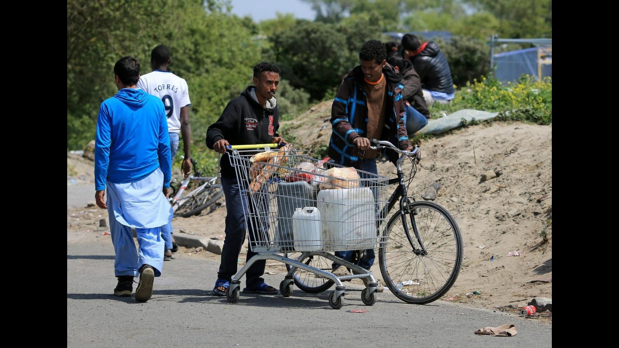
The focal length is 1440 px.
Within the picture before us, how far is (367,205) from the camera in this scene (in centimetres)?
1152

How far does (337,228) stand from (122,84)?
2.53 metres

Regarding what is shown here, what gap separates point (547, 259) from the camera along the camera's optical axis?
14.3 meters

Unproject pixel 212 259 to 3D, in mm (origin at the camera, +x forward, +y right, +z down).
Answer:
(17844, -1209, 1067)

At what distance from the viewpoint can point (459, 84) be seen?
49.2m

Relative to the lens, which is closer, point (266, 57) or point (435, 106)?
point (435, 106)

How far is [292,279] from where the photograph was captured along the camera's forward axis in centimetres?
1291

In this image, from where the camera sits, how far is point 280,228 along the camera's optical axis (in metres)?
11.7

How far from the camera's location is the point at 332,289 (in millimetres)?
13977

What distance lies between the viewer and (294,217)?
1145 cm

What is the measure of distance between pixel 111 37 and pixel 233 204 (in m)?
33.8

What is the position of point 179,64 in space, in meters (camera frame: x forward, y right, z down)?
(62.12, -5.60, -4.75)

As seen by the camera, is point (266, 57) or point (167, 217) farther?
point (266, 57)

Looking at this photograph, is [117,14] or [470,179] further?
[117,14]

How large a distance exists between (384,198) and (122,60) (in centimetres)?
265

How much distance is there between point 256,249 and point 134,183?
125 cm

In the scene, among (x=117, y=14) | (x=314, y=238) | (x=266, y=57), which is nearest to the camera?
(x=314, y=238)

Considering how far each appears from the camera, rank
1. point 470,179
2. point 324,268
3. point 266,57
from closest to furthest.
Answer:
point 324,268 < point 470,179 < point 266,57

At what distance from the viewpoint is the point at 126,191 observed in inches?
485

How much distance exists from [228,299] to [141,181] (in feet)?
4.21

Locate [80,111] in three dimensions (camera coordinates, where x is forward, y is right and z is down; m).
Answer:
(53.50, -8.53, -2.31)

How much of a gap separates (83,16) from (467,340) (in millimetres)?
36467

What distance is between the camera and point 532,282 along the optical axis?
44.1 feet
